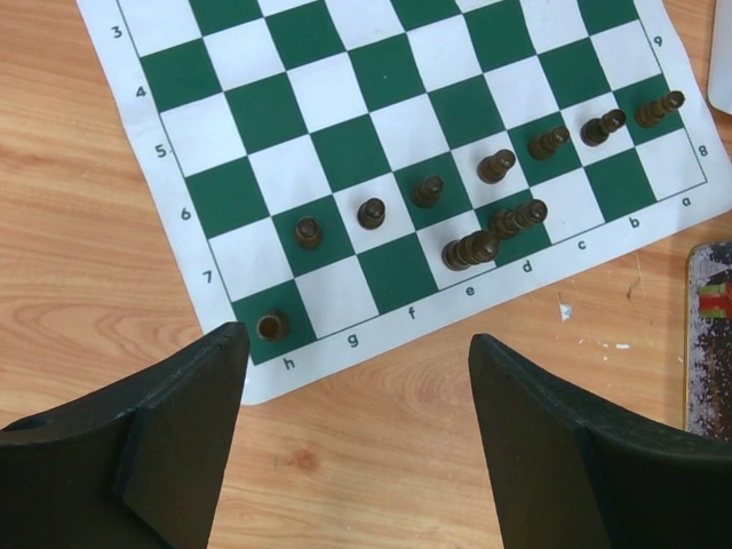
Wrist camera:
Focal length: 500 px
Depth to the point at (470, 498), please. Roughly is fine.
278mm
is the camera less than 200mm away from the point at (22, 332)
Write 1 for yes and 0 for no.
0
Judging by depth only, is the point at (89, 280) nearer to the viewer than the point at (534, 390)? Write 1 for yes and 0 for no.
0
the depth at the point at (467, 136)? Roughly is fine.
292mm
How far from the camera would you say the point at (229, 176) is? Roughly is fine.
274mm
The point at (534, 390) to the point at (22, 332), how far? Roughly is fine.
269mm
